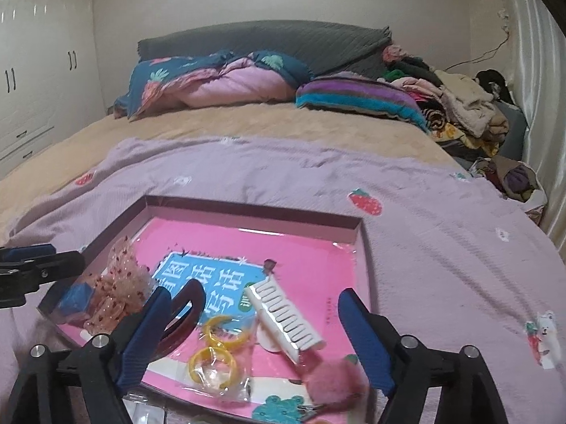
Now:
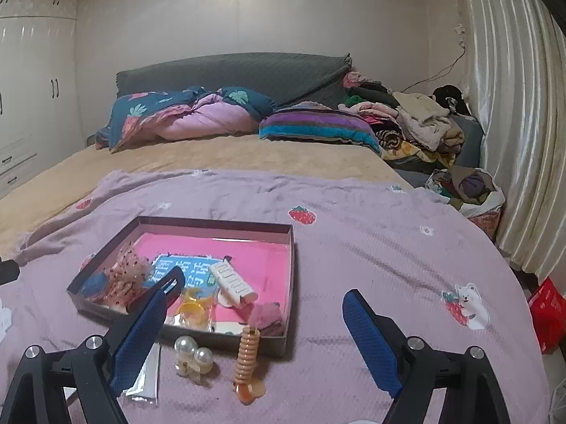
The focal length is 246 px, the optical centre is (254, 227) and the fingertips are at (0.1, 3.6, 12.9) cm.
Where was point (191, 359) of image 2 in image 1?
out of view
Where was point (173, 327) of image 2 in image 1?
[186, 393]
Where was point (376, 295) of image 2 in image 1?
[467, 327]
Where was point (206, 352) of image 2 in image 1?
out of view
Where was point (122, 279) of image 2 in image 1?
[112, 295]
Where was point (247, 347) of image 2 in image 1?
out of view
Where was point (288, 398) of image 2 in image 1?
out of view
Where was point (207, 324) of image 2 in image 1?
[239, 386]
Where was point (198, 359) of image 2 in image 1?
out of view
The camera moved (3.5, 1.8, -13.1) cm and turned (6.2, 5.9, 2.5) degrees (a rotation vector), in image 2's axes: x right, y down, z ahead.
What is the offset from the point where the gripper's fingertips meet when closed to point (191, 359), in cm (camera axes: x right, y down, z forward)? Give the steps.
In image 1: out of view, so can't triangulate
Depth by eye ≈ 21.4 cm
Right of the camera ≈ -6.3 cm
Down from the camera ≈ 13.2 cm
From the fingertips = (right, down, depth) - fingertips = (-6.3, 13.2, 21.4) - (0.1, 3.6, 12.9) = (-6.4, 9.6, 8.5) cm
Would closing now pinch that exact spot? no
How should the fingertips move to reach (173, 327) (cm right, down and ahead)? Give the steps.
In image 1: (186, 393)
Lens distortion: too large to triangulate
Depth by eye ≈ 23.5 cm
Right of the camera ≈ -8.6 cm
Down from the camera ≈ 10.7 cm
From the fingertips = (right, down, depth) - fingertips = (-8.6, 10.7, 23.5) - (0.1, 3.6, 12.9) = (-8.7, 7.1, 10.6) cm
Would closing now pinch that exact spot? no
